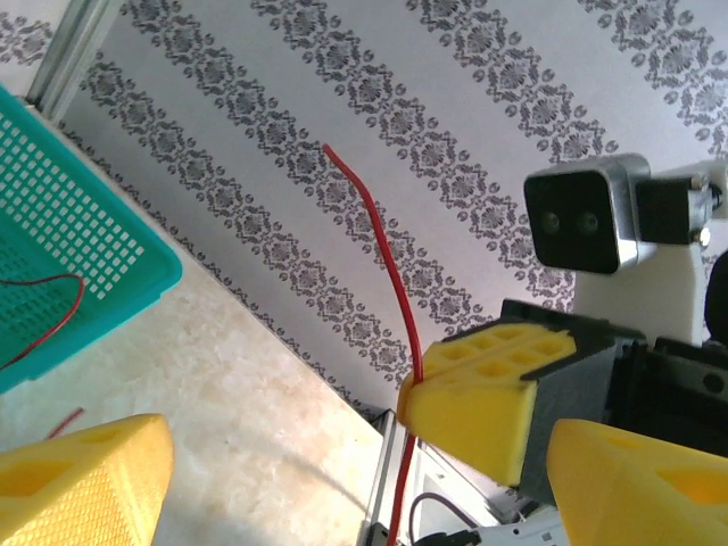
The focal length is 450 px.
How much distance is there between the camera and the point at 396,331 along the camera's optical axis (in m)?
0.705

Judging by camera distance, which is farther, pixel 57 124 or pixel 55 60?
pixel 57 124

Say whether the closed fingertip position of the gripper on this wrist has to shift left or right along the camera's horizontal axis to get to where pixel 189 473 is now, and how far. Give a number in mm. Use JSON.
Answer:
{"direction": "left", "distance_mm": 165}

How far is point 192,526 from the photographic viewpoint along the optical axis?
40.5 centimetres

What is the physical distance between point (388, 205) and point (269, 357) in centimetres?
27.3

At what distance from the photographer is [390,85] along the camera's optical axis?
58.0 centimetres

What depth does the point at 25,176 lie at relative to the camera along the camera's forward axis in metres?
0.454

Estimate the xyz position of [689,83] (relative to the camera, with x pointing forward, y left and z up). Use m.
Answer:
(0.509, -0.384, 0.222)

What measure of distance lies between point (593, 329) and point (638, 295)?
0.027 m

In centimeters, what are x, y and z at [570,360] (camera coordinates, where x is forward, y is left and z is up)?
(14.2, -6.8, -2.7)

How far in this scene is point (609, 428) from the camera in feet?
0.280

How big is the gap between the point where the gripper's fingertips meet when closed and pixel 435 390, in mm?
53

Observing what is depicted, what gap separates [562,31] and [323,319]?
0.505m

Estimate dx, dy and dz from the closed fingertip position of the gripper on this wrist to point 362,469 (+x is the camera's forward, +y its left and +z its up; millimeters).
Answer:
(520, -7, -230)

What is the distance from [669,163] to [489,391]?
560 millimetres

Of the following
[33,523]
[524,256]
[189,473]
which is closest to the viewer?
[33,523]

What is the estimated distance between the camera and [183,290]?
59.7 cm

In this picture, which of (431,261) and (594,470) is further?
(431,261)

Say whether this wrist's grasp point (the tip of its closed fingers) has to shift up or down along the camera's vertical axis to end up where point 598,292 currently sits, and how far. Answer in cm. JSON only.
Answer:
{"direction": "up", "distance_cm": 2.8}

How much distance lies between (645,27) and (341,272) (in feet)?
1.582

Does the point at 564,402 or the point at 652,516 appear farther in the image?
the point at 564,402

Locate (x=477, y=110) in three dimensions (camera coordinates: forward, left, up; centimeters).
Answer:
(56.8, -15.4, 21.1)

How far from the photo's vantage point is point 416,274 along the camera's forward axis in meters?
0.665

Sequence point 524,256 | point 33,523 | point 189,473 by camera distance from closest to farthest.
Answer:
point 33,523, point 189,473, point 524,256

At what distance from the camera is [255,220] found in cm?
68.9

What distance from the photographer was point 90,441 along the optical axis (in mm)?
78

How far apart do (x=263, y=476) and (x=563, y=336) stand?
428 mm
